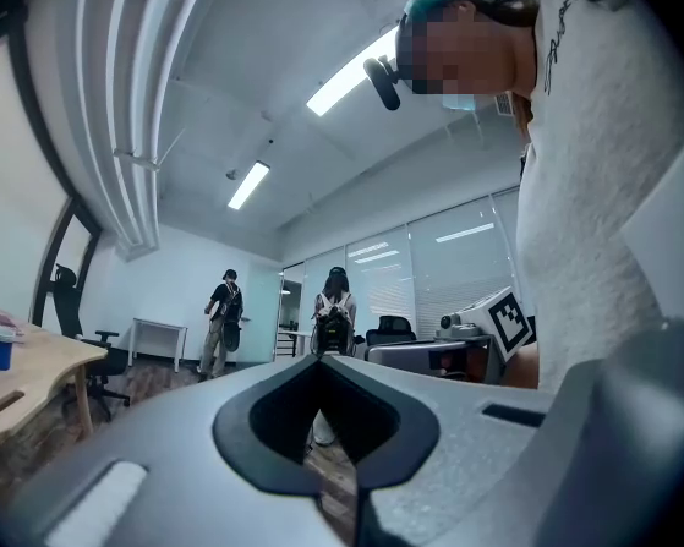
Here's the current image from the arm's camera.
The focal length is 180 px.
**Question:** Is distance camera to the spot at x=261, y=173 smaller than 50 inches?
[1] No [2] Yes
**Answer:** 1

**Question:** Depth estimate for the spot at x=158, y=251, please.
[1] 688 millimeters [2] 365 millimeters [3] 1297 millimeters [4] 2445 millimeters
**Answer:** 4

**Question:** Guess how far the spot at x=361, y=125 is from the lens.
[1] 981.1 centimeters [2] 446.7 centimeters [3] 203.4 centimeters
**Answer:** 3

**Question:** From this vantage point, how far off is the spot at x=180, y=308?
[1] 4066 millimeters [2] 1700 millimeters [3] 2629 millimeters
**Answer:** 3

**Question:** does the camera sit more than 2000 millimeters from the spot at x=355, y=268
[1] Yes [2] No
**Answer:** 1

